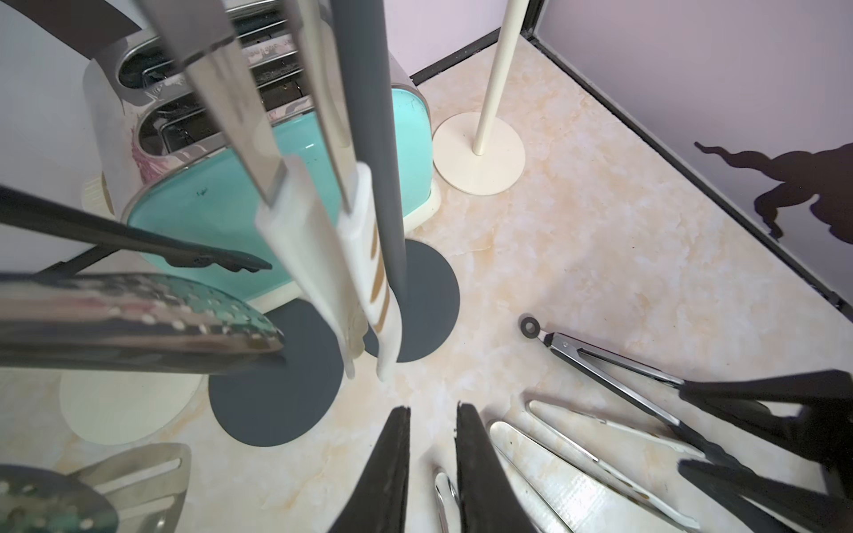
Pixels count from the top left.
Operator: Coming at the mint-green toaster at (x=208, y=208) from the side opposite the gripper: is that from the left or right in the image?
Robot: left
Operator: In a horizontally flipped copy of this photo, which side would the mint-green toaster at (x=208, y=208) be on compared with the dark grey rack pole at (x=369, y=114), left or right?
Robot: right
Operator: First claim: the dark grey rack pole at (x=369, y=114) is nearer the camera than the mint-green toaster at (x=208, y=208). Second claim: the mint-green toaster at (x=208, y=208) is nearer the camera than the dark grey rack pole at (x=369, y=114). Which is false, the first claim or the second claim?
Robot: the second claim
